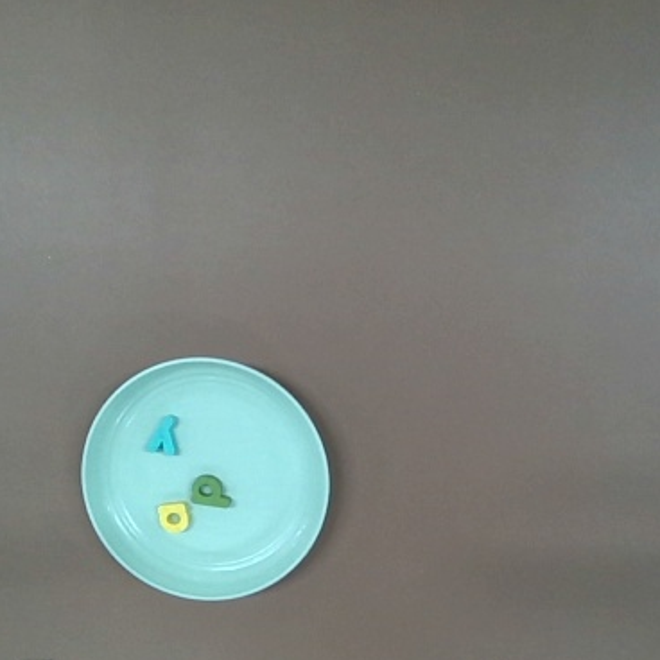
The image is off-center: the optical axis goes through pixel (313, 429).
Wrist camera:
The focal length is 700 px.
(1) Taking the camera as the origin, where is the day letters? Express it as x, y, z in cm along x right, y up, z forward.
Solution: (-8.1, -5.3, 56.8)
